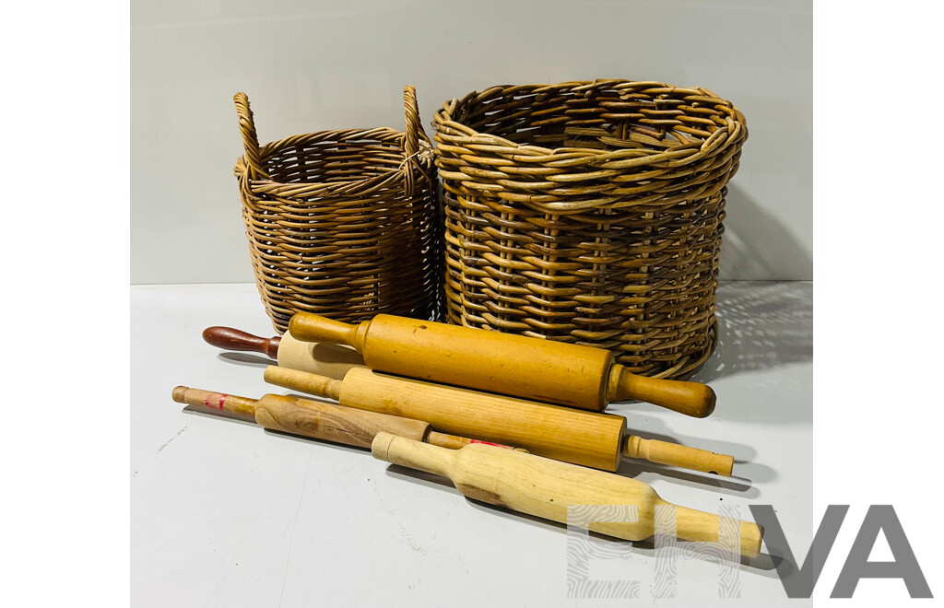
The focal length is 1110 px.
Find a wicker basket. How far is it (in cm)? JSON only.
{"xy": [591, 216], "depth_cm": 108.7}
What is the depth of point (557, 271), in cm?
113.0
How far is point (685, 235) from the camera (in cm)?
111.6
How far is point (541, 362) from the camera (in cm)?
109.0
